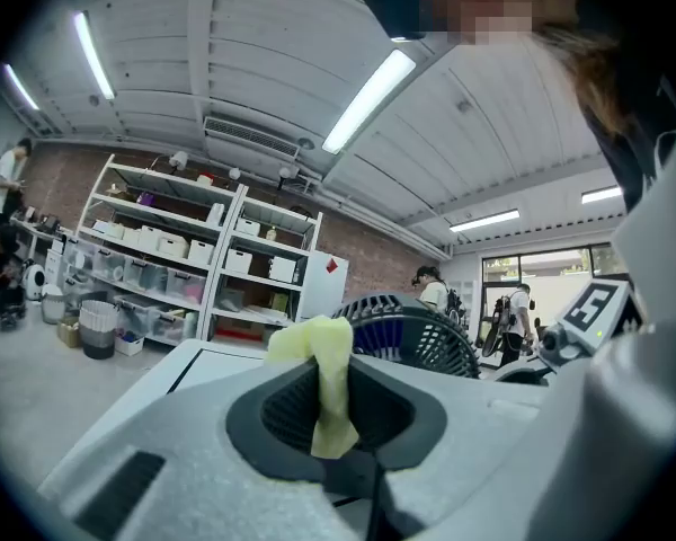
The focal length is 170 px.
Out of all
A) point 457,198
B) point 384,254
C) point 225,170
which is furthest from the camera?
point 384,254

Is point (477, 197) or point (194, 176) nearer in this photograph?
point (194, 176)

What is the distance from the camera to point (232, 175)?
167.2 cm

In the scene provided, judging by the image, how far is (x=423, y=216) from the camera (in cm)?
312.0

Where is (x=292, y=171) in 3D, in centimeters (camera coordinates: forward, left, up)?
(214.3, 63.1, 138.8)

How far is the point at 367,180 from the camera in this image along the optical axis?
2599 millimetres

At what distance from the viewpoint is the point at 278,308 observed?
2.00 meters

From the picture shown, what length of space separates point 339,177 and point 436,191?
162.4 centimetres

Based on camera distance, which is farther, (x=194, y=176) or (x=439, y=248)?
(x=439, y=248)

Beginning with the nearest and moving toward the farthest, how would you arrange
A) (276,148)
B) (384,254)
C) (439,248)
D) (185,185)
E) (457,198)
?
(185,185)
(276,148)
(457,198)
(384,254)
(439,248)

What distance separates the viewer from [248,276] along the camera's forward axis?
65.87 inches

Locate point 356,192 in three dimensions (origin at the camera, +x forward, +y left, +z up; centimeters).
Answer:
(295.5, -34.7, 143.9)

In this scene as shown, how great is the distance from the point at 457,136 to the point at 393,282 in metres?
2.83

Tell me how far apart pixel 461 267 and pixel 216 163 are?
18.673 feet

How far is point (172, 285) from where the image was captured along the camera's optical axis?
1.30 metres

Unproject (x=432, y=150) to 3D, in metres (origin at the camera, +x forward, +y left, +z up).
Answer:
(1.738, -1.197, 1.513)

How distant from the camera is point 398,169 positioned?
87.75 inches

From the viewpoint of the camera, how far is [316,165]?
7.910 ft

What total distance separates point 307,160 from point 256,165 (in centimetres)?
76.5

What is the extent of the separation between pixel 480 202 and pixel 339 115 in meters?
2.38

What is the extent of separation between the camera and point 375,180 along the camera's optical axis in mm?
2560

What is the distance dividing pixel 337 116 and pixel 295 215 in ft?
4.23
